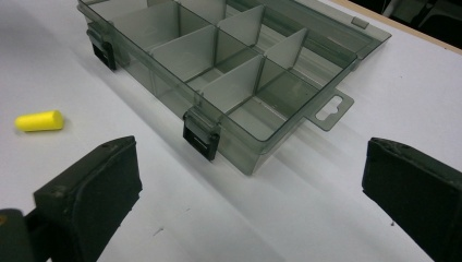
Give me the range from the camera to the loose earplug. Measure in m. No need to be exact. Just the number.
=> 0.15
